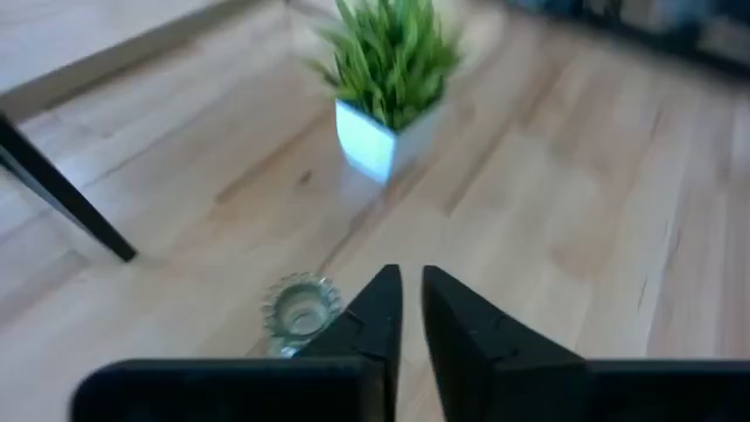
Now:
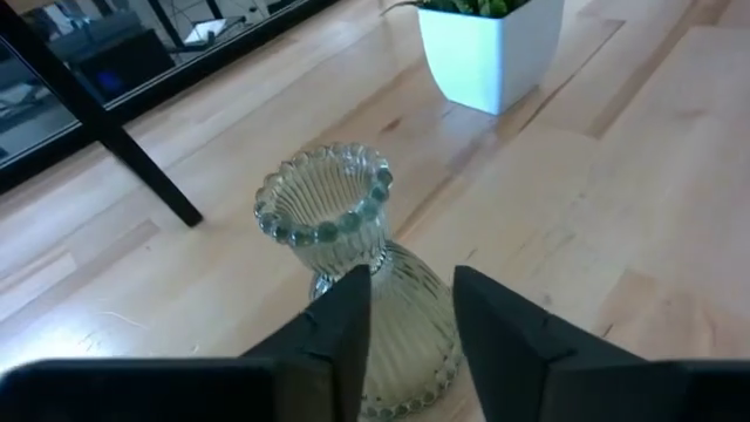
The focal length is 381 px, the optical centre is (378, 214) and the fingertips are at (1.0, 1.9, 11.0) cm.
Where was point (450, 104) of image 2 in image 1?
[350, 168]
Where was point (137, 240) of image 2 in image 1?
[65, 273]
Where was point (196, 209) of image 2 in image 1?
[128, 242]
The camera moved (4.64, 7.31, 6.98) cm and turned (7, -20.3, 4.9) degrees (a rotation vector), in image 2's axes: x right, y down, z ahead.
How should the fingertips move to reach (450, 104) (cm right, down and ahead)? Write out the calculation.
Same point in image 1: (350, 168)
Lens distortion: small
Corrected for the turn = (350, 168) rotated by (-7, 20.3, -4.9) degrees = (486, 211)
Disparity in y = 211 - 104 = 107 px
Pixels from centre = 211 - 214 = -3 px
Depth = (focal length * move down - pixels from centre * move ahead) / disparity = (381 * 7.31 - (-3) * 6.98) / 107 = (2785.11 - (-20.94)) / 107 = 2806.05 / 107 = 26.2 cm
Right of the camera = (x - centre x) * depth / focal length = (450 - 378) * 26.2 / 381 = 5.0 cm
Down from the camera = (y - centre y) * depth / focal length = (104 - 214) * 26.2 / 381 = -7.6 cm
From the fingertips = (right, down, depth) - fingertips = (5.0, -7.6, 26.2) - (1.0, 1.9, 11.0) = (4.0, -9.5, 15.2) cm
Between the fingers? no
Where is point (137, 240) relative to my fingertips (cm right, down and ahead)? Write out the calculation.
Same point in image 1: (65, 273)
Lens distortion: small
Corrected for the turn = (65, 273) rotated by (-7, 20.3, -4.9) degrees = (248, 324)
Disparity in x = 248 - 137 = 111 px
Pixels from centre = 248 - 378 = -130 px
Depth = (focal length * move right - pixels from centre * move ahead) / disparity = (381 * 4.64 - (-130) * 6.98) / 111 = (1767.84 - (-907.4)) / 111 = 2675.24 / 111 = 24.1 cm
Right of the camera: about -15.4 cm
Down from the camera: about 1.7 cm
From the fingertips = (right, down, depth) - fingertips = (-15.4, 1.7, 24.1) - (1.0, 1.9, 11.0) = (-16.4, -0.2, 13.1) cm
Between the fingers? no
